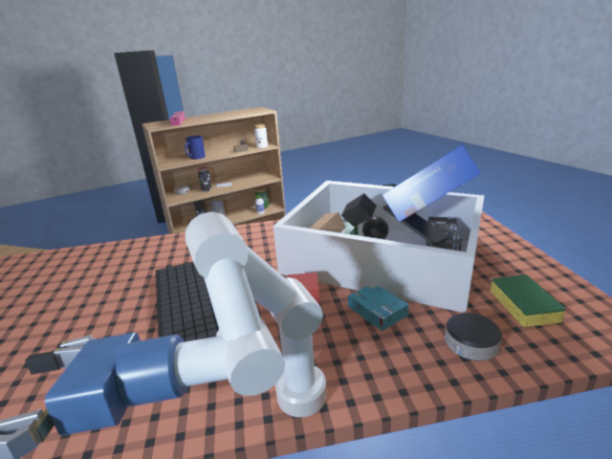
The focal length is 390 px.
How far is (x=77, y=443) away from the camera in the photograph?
0.53 metres

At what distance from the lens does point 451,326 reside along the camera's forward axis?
25.27 inches

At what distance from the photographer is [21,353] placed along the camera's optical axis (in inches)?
27.60

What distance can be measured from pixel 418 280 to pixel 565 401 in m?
1.02

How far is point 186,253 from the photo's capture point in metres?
1.00

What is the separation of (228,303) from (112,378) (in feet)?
0.41

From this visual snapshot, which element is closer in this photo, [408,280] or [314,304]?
[314,304]

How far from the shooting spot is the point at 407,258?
2.384ft

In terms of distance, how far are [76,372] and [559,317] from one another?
729 millimetres

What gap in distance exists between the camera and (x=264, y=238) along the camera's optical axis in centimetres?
104.7

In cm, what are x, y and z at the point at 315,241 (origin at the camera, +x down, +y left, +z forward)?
(2.5, -1.9, 80.2)

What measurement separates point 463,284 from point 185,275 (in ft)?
1.91

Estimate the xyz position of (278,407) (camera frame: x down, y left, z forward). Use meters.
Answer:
(0.259, 0.040, 0.563)

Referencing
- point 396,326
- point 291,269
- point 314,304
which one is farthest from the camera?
point 291,269

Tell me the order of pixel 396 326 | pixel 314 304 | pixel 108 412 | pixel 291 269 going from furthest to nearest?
pixel 291 269
pixel 396 326
pixel 314 304
pixel 108 412

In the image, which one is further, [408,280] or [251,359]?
[408,280]

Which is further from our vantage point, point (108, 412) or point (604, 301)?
point (604, 301)

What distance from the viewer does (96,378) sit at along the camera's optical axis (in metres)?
0.36

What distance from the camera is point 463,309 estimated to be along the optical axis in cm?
72.2

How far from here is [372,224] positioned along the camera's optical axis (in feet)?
3.10

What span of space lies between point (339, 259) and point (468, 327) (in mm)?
271

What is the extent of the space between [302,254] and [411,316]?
0.836 feet

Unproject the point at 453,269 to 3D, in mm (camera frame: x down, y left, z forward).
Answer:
(71, -265, 696)
